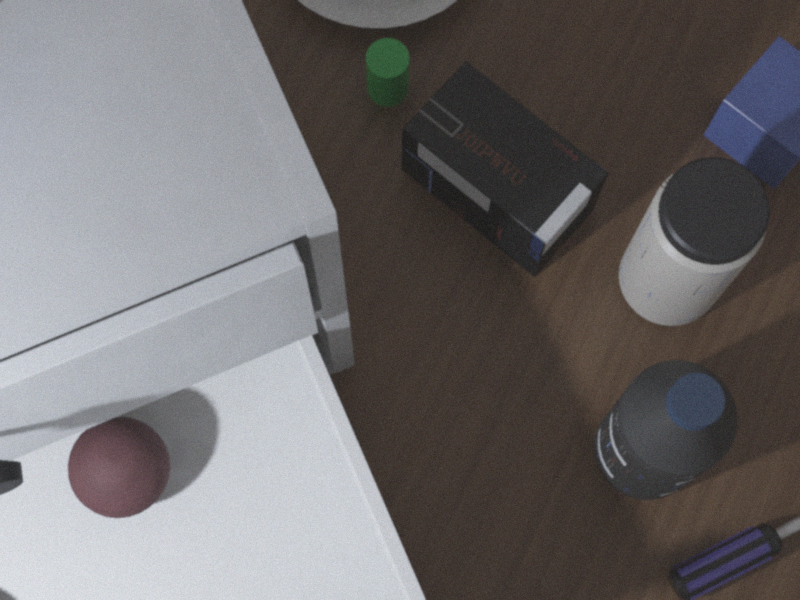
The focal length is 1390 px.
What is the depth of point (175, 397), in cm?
91.0
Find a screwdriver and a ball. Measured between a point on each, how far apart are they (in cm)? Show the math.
Screwdriver: pixel (729, 559), depth ≈ 87.8 cm
Ball: pixel (119, 467), depth ≈ 83.5 cm
Gap in the image plane ≈ 38.3 cm
Depth gap = 87.8 - 83.5 = 4.3 cm
Straight-line distance = sqrt(gap in the image plane^2 + depth gap^2) = sqrt(38.3^2 + 4.3^2) = 38.5 cm
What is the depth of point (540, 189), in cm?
88.8
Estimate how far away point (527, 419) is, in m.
0.924
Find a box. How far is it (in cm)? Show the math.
Position in the image: (500, 168)
Edges: (424, 105), (576, 229)
Apparent size = sqrt((576 - 424)^2 + (229 - 105)^2) = 196 px
Real size ≈ 13.1 cm
Depth = focal length * real size / apparent size = 1390 * 13.1 / 196 = 92.9 cm
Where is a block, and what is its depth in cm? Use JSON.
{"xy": [763, 115], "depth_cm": 91.7}
